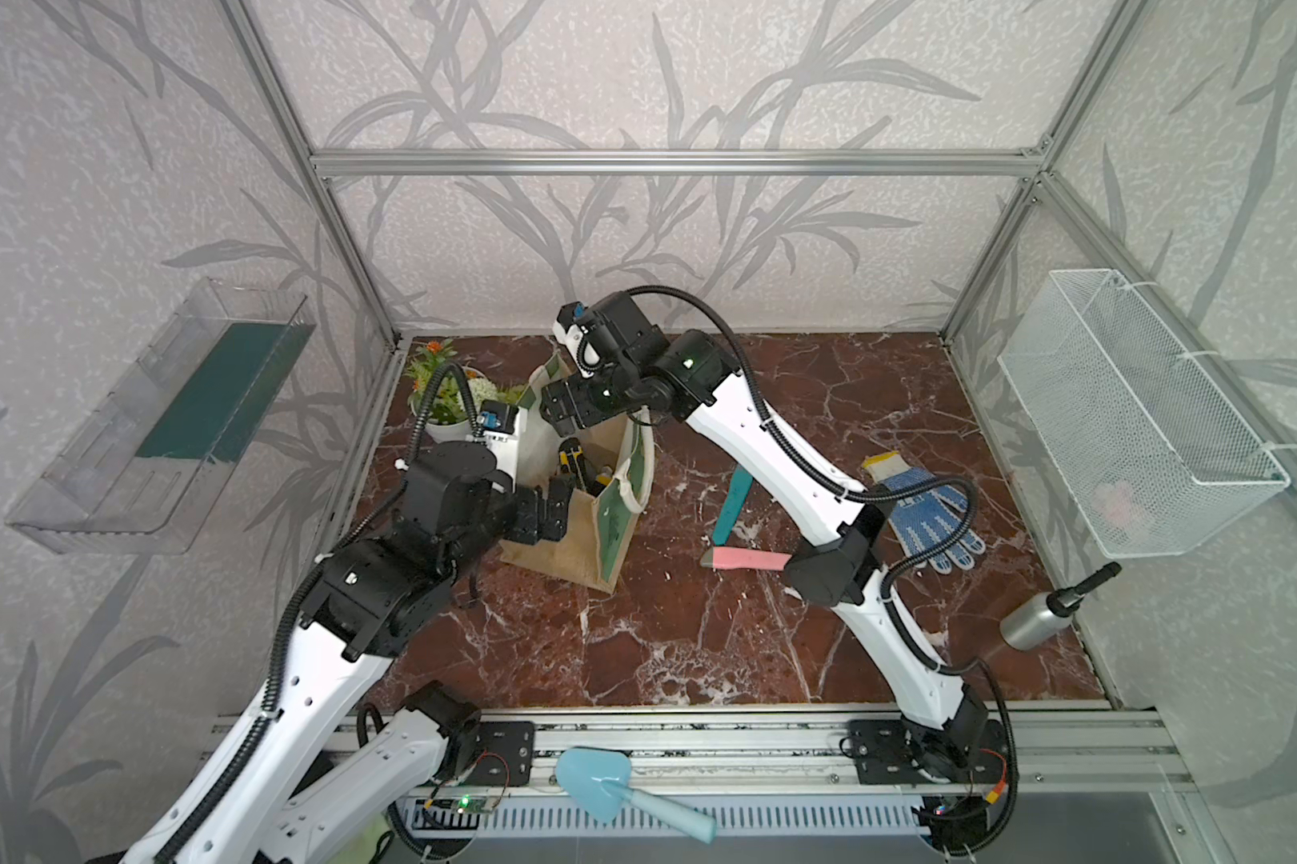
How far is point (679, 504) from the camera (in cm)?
98.1
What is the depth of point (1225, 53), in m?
0.69
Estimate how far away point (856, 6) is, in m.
0.81
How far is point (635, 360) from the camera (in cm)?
60.2
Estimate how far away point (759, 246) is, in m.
1.12
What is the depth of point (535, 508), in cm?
59.3
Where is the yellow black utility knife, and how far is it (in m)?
(571, 453), 0.990 m
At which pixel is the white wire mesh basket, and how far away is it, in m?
(1182, 472), 0.604 m
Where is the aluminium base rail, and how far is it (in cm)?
(481, 750), 74.6 cm
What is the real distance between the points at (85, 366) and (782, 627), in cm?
89.2
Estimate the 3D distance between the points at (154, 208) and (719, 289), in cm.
88.1
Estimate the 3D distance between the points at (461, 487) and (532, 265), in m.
0.73
